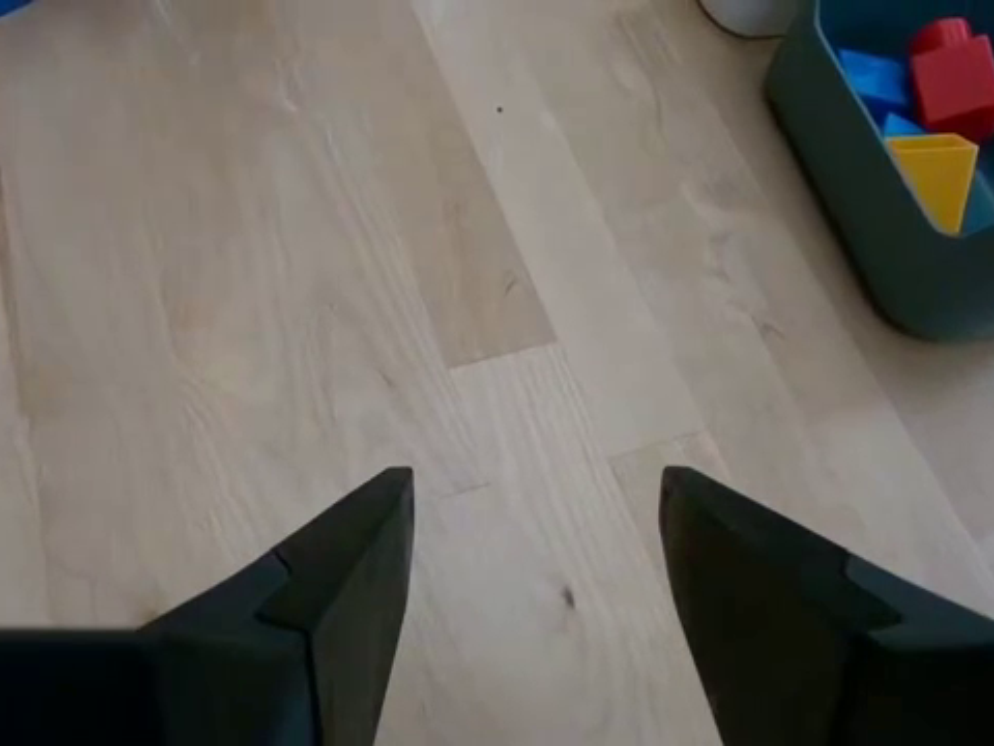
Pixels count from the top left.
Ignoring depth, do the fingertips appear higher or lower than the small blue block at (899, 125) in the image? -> lower
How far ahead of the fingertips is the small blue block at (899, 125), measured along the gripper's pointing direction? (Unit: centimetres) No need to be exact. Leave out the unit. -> 25
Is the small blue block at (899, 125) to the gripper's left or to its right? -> right
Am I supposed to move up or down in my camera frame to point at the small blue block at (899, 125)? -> up
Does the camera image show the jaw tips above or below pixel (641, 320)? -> below
